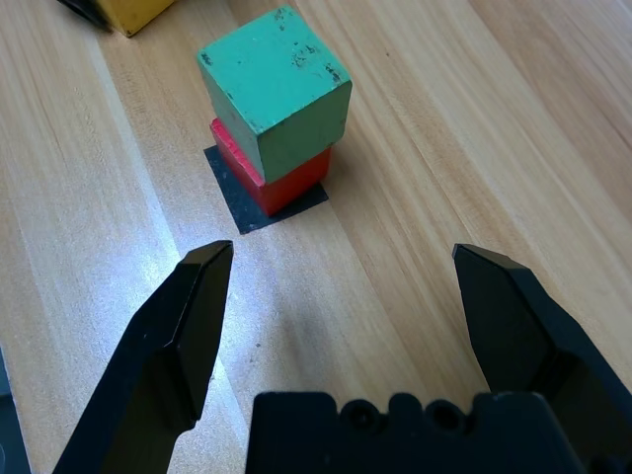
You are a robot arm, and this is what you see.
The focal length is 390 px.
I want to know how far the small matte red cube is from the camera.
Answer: 18 centimeters.
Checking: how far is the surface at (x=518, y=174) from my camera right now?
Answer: 21 centimeters.
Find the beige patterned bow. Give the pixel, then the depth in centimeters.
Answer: I can't see the beige patterned bow here.
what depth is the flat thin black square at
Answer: 20 centimeters.
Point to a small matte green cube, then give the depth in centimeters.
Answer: (x=275, y=89), 13 centimeters
